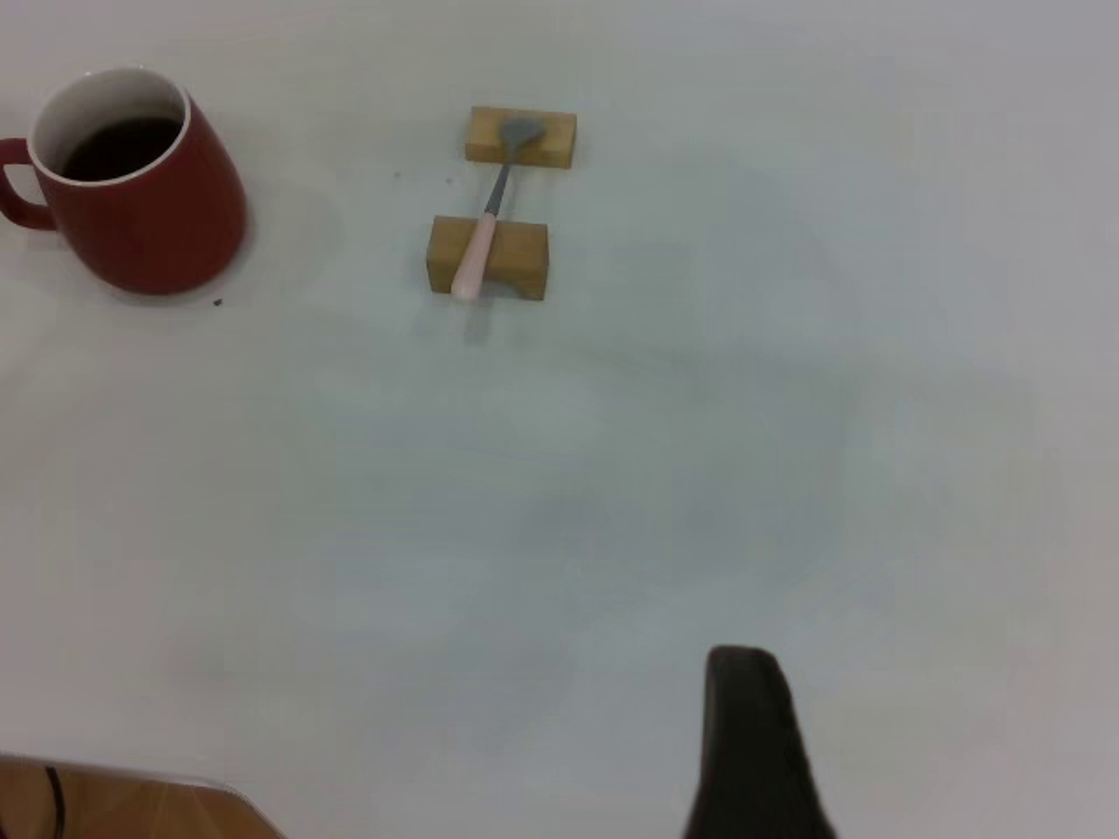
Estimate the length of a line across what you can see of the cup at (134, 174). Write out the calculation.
True size ~ 10.0 cm
Edge pixels: (79, 256), (188, 96)
Size in the image = sqrt((188 - 79)**2 + (256 - 96)**2) = 194 px
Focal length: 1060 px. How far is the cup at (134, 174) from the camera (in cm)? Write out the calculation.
Distance = focal length * true size / size in the image = 1060 * 10.0 / 194 = 54.6 cm
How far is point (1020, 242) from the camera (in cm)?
58.6
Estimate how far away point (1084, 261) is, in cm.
57.9
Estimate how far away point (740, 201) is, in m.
0.600
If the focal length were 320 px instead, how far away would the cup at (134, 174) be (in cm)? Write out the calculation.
Distance = focal length * true size / size in the image = 320 * 10.0 / 194 = 16.5 cm
